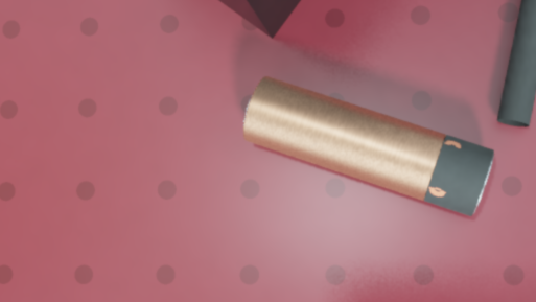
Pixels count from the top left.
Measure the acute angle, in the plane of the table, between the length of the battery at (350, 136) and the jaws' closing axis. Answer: 20 degrees
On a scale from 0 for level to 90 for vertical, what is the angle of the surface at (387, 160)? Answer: 19 degrees
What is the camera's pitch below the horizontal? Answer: 78 degrees
